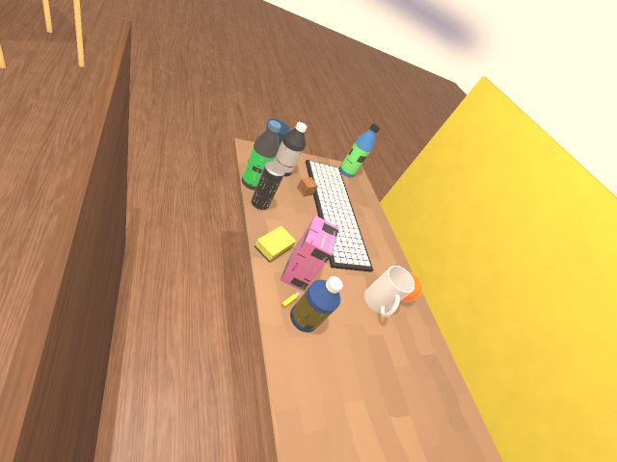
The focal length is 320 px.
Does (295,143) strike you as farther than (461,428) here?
Yes

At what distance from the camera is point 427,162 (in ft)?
4.090

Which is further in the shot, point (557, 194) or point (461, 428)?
point (557, 194)

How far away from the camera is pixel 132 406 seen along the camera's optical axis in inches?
39.96

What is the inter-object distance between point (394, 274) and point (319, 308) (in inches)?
10.90

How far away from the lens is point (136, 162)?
165.4cm

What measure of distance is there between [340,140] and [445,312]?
1940mm

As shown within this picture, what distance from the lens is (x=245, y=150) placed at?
1.013 m

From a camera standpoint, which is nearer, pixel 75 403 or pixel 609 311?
pixel 75 403

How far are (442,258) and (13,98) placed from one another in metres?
2.127

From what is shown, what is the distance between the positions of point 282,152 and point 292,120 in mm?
1770

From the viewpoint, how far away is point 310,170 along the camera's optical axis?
1065 mm

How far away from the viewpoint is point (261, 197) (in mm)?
836

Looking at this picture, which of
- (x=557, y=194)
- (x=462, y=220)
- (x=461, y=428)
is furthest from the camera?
(x=462, y=220)

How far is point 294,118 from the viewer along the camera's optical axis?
8.629ft

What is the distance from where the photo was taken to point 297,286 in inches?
29.53

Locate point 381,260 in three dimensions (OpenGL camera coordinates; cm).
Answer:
(21.4, -8.7, -94.6)

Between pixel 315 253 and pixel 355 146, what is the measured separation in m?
0.559

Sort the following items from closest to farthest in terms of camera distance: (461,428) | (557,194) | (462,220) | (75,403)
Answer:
(75,403)
(461,428)
(557,194)
(462,220)

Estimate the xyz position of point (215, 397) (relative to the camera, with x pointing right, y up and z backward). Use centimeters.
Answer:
(-32.6, -58.3, -112.6)

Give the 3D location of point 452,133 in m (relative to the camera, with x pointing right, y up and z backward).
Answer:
(0.517, 0.351, -1.153)

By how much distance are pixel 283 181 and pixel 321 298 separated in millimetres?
482

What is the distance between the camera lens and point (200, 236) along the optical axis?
1.526 meters
